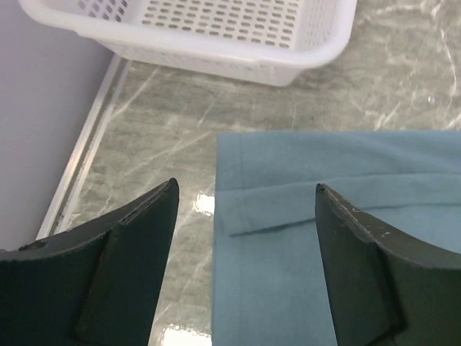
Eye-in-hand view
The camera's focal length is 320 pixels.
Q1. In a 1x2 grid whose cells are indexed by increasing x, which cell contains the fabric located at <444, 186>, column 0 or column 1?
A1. Column 1.

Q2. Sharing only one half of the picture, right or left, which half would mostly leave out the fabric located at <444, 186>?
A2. Left.

